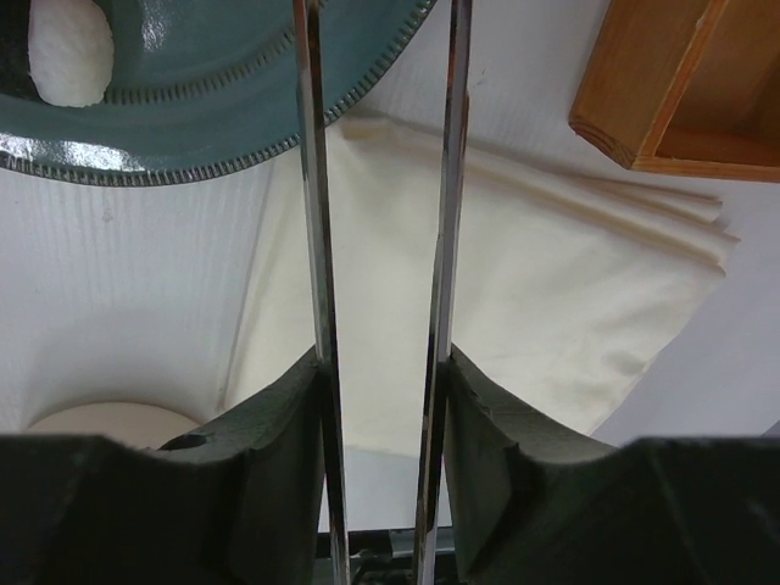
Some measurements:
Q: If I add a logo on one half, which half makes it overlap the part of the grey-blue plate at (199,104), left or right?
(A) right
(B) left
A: B
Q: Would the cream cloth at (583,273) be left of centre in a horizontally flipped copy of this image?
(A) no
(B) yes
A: B
